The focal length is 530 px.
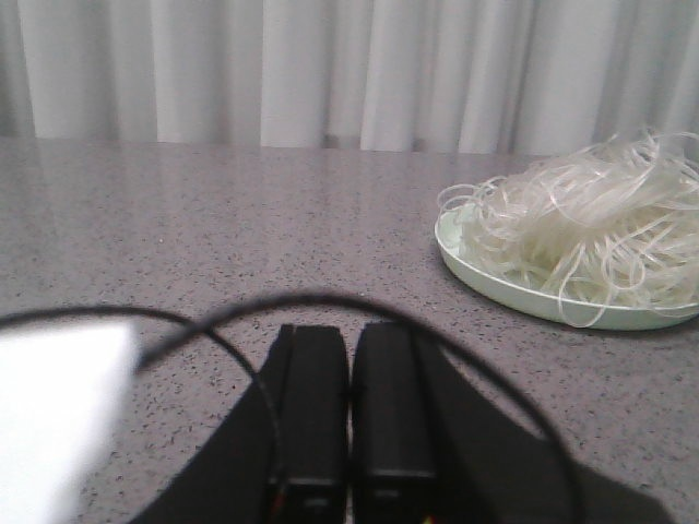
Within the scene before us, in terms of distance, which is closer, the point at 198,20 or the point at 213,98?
the point at 198,20

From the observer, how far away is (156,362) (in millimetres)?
259

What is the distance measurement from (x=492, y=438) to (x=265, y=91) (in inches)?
25.42

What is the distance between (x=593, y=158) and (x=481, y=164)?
32.4cm

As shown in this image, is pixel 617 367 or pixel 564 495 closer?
pixel 564 495

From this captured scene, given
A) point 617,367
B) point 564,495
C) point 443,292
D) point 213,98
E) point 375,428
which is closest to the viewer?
point 564,495

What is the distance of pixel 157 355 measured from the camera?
9.50 inches

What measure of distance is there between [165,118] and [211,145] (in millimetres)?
66

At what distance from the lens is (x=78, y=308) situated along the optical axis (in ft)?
0.989

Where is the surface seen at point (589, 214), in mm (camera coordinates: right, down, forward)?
(134, -13, 303)

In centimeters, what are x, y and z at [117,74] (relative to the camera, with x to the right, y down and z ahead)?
(-30.7, -21.5, 71.2)

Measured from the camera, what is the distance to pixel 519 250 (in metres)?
0.328

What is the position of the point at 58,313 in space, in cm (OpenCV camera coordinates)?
(-16.0, 4.2, 29.6)

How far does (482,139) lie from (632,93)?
0.215m

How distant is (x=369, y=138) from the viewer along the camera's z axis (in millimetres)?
695

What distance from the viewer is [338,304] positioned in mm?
308

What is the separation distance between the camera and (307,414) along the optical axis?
0.083 m

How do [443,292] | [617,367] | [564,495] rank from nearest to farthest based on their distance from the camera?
[564,495] < [617,367] < [443,292]

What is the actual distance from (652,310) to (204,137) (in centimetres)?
57.5

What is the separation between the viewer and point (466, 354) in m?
0.112

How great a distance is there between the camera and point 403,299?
32.8 centimetres

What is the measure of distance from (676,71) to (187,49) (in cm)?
61.4

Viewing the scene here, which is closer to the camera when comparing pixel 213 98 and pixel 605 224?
pixel 605 224
